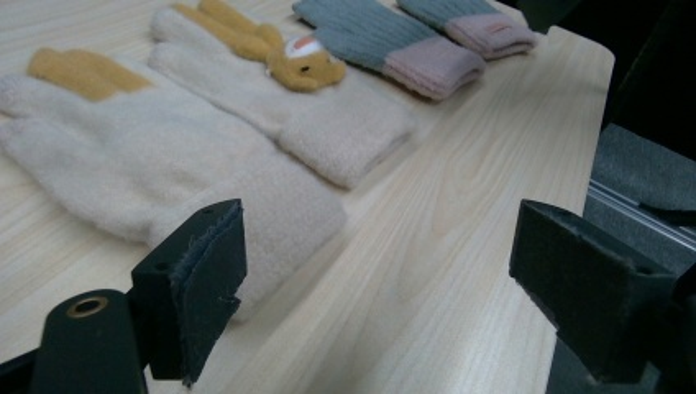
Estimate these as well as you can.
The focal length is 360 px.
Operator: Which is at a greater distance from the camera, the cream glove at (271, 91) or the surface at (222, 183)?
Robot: The cream glove at (271, 91)
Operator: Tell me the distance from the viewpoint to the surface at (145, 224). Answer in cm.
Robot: 14 centimeters
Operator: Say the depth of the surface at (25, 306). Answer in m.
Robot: 0.13 meters
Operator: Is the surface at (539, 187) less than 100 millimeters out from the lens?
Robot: Nope
